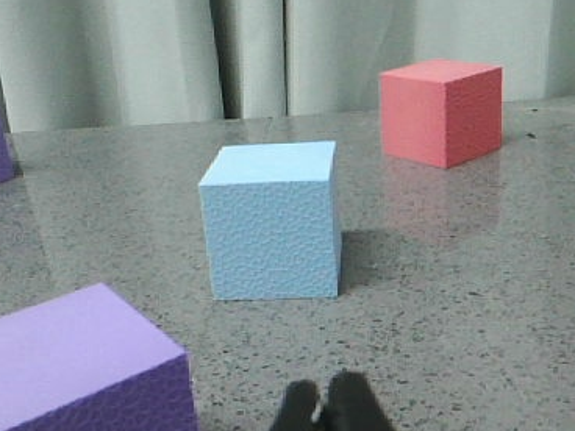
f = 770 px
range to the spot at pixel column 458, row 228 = 42.8 cm
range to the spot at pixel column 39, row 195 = 54.1 cm
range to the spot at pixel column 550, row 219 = 42.8 cm
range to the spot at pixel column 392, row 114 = 54.4 cm
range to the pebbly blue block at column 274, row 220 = 35.3 cm
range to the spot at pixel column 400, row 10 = 69.6 cm
